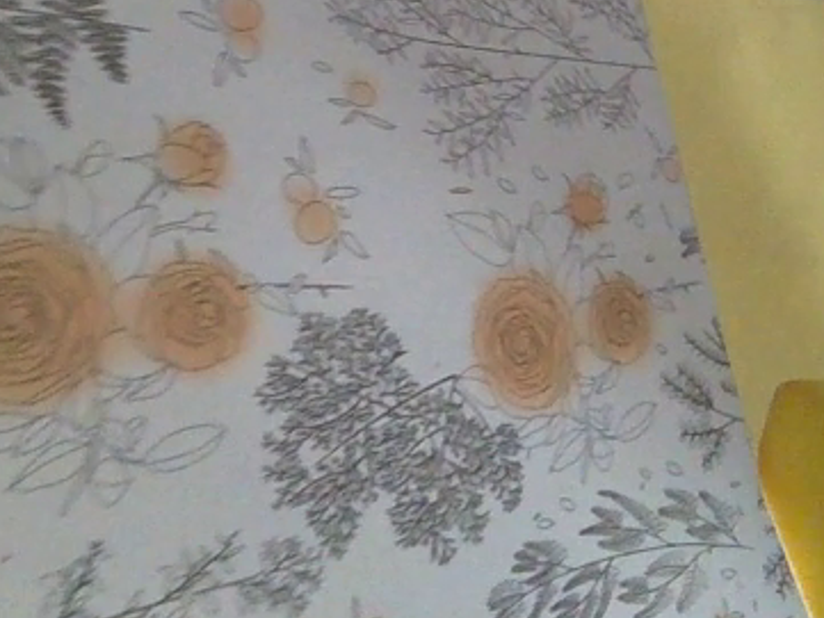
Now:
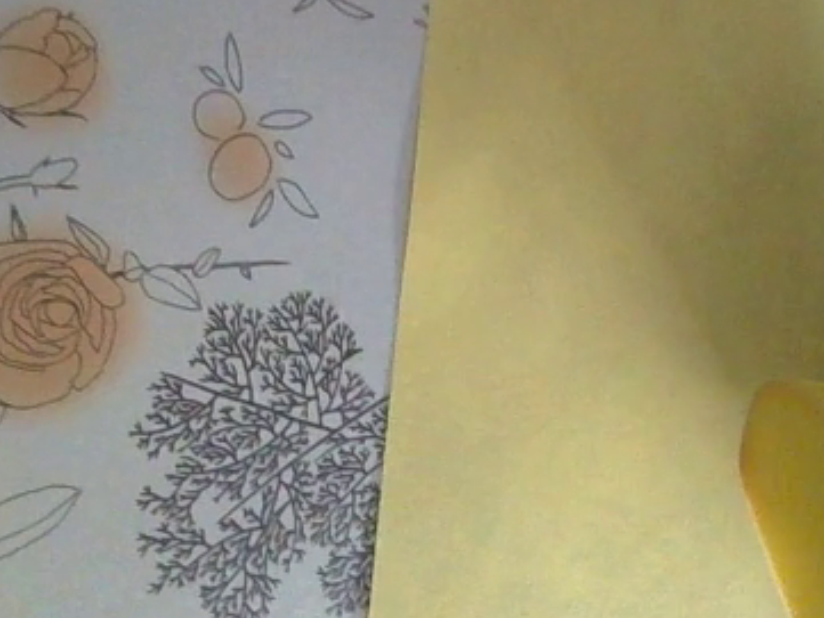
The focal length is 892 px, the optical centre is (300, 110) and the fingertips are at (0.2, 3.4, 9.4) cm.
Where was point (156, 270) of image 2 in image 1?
[265, 286]
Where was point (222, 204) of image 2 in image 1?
[305, 245]
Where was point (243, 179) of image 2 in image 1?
[317, 230]
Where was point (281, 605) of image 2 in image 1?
[363, 533]
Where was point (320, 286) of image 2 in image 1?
[374, 305]
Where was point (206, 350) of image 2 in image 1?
[300, 342]
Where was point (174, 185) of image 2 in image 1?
[274, 232]
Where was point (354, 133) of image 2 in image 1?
[390, 203]
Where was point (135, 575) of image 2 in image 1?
[262, 495]
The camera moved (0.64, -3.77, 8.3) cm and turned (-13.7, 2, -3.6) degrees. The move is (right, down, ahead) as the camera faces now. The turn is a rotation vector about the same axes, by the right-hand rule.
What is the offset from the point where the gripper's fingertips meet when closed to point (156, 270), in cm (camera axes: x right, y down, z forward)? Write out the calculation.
Same point in image 1: (265, 286)
Lens distortion: small
Corrected for the turn = (265, 286) rotated by (13.7, -2, 3.6) degrees = (230, 67)
Disparity in y = 67 - 270 = -203 px
Pixels from centre = 67 - 110 = -43 px
Depth = (focal length × move down - pixels from centre × move ahead) / disparity = (892 × (-3.77) - (-43) × 8.3) / (-203) = (-3362.84 - (-356.9)) / (-203) = -3005.94 / (-203) = 14.8 cm
Right of the camera = (x - centre x) × depth / focal length = (156 - 300) × 14.8 / 892 = -2.4 cm
Down from the camera = (y - centre y) × depth / focal length = (270 - 110) × 14.8 / 892 = 2.7 cm
Offset = (right, down, depth) - fingertips = (-2.4, 2.7, 14.8) - (0.2, 3.4, 9.4) = (-2.6, -0.7, 5.4) cm
Between the fingers? no
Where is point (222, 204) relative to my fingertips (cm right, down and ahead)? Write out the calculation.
Same point in image 1: (305, 245)
Lens distortion: small
Corrected for the turn = (305, 245) rotated by (13.7, -2, 3.6) degrees = (272, 30)
Disparity in y = 30 - 204 = -174 px
Pixels from centre = 30 - 110 = -80 px
Depth = (focal length × move down - pixels from centre × move ahead) / disparity = (892 × (-3.77) - (-80) × 8.3) / (-174) = (-3362.84 - (-664)) / (-174) = -2698.84 / (-174) = 15.5 cm
Right of the camera = (x - centre x) × depth / focal length = (222 - 300) × 15.5 / 892 = -1.4 cm
Down from the camera = (y - centre y) × depth / focal length = (204 - 110) × 15.5 / 892 = 1.6 cm
Offset = (right, down, depth) - fingertips = (-1.4, 1.6, 15.5) - (0.2, 3.4, 9.4) = (-1.6, -1.8, 6.1) cm
Between the fingers? no
